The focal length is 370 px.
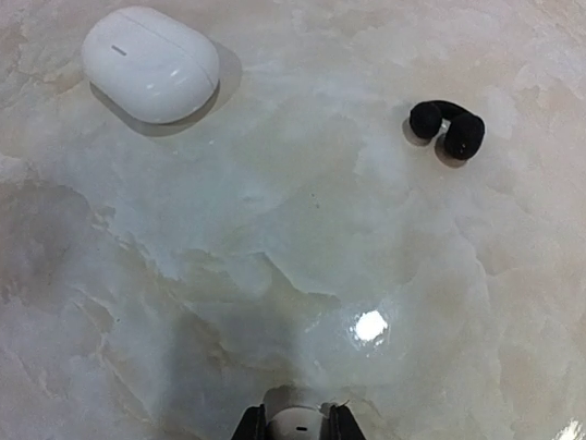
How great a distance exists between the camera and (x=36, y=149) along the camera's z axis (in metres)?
0.130

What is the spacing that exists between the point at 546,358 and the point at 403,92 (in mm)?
109

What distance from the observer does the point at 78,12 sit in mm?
160

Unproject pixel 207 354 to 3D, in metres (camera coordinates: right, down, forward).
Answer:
(-0.025, 0.039, 0.102)

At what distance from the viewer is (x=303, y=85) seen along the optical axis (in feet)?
0.438

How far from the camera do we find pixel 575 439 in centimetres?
8.6

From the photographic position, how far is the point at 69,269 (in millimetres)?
112

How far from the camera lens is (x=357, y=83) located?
13.4 centimetres

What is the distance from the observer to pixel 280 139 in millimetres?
126

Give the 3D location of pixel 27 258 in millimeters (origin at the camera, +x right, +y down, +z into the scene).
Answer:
(-99, 14, 113)

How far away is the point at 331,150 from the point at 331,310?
53 mm

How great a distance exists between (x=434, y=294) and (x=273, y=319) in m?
0.049

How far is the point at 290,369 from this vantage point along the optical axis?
0.329ft

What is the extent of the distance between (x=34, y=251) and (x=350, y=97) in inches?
5.14

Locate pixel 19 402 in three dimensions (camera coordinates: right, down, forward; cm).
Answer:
(-9.7, 6.4, 9.5)

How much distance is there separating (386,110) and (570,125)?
0.284 ft

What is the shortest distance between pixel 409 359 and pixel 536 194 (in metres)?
0.077

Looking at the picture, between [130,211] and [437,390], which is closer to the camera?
[437,390]

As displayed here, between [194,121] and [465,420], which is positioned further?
[194,121]

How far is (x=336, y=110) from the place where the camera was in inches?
5.09

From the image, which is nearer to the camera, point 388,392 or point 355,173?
point 388,392
